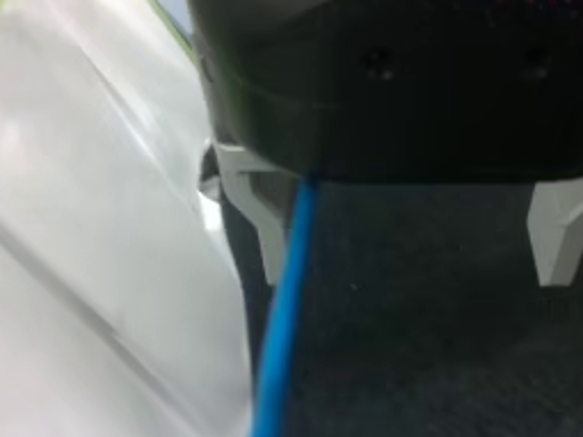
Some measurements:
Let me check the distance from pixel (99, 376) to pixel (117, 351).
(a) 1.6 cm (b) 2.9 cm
(b) 2.9 cm
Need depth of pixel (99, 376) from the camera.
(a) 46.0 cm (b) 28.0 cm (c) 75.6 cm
(a) 46.0 cm
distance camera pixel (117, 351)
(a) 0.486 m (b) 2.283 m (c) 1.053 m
(a) 0.486 m
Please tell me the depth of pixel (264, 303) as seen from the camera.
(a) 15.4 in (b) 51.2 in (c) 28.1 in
(c) 28.1 in
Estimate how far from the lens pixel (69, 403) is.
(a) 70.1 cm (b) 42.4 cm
(b) 42.4 cm
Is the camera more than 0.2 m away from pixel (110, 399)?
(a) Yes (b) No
(a) Yes
